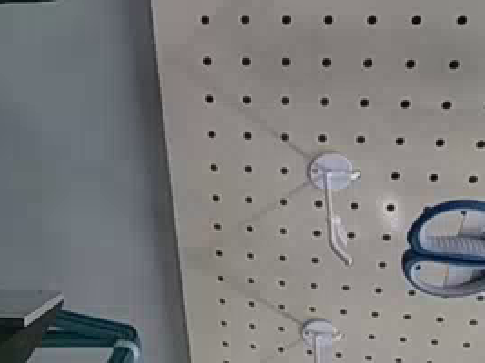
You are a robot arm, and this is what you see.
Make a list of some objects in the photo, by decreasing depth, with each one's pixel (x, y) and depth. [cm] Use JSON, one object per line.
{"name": "white pegboard hook", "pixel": [320, 334], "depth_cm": 37.8}
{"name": "white pegboard hook", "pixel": [331, 171], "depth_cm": 30.8}

